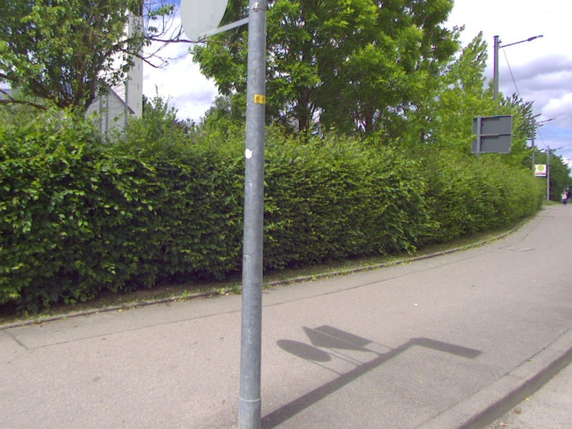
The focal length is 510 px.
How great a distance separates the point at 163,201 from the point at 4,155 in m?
1.78

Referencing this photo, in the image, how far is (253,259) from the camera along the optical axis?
7.14 meters

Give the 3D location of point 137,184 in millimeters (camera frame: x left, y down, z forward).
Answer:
(1673, -317, 5553)

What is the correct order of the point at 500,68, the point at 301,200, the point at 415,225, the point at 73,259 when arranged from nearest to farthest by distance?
the point at 73,259 → the point at 301,200 → the point at 415,225 → the point at 500,68

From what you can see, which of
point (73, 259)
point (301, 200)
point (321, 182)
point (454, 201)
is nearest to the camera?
point (73, 259)

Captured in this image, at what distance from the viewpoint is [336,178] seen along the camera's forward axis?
8.42 meters

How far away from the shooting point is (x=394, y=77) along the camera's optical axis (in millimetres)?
10305

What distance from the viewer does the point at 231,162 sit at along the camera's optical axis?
671 cm

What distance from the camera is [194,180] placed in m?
6.10

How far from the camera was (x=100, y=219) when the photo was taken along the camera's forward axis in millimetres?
5282

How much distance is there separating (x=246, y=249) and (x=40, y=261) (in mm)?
2677

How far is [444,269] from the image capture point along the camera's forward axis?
8.87 meters

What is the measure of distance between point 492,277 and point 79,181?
6430 mm

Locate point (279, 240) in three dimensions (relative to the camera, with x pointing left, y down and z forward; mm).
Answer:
(106, 356, 7513)

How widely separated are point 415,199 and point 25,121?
7.82 metres

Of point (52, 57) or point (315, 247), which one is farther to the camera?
point (315, 247)

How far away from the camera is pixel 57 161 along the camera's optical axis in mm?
4838

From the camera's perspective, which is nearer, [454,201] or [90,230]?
[90,230]

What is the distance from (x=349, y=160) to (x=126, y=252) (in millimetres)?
4408

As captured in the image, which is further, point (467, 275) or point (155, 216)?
point (467, 275)

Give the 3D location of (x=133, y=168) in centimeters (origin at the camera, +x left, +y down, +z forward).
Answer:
(176, -50, 564)

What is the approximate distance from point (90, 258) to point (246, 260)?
7.61 ft

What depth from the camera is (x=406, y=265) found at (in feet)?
30.1
